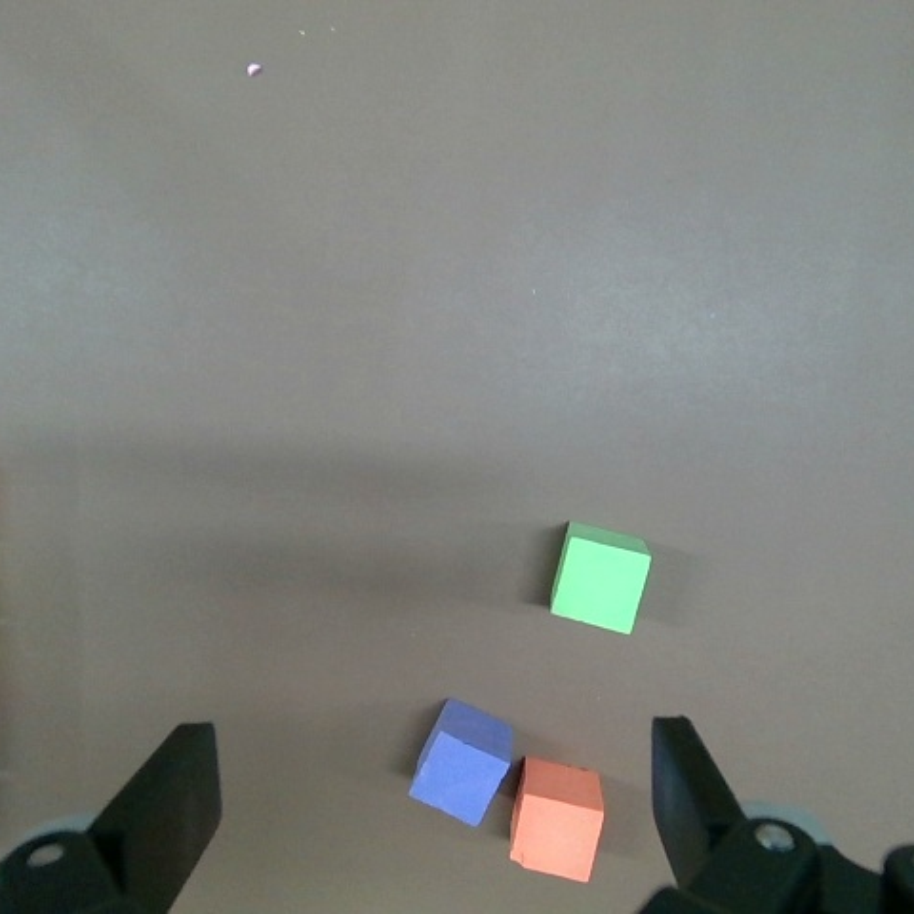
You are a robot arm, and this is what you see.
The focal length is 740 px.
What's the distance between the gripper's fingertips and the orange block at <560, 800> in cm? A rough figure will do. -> Close to 45 centimetres.
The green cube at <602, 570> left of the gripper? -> no
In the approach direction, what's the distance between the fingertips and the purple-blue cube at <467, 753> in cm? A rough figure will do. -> Roughly 36 centimetres ahead of the tips.
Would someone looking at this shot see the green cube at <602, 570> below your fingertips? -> No.
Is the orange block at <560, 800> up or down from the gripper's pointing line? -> For pointing at the orange block at <560, 800>, the required vertical shift in the gripper frame is down.
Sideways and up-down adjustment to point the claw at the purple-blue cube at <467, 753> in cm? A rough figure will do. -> 0 centimetres to the right and 20 centimetres down to line up with the purple-blue cube at <467, 753>.
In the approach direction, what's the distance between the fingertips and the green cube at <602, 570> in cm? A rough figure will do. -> Roughly 36 centimetres.
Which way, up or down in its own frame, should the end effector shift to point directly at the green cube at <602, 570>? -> In the end effector's frame, the vertical direction toward the green cube at <602, 570> is down.
